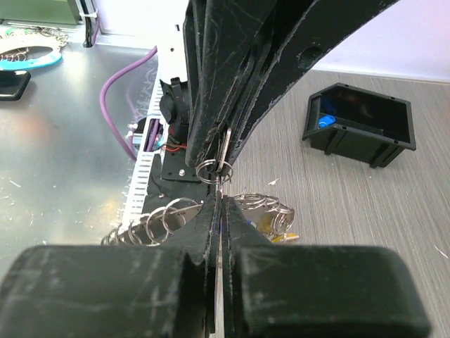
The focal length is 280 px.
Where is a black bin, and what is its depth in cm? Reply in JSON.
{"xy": [344, 105], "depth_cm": 55.1}
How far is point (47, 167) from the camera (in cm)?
45.5
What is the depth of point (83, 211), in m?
0.422
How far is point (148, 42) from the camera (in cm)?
65.5
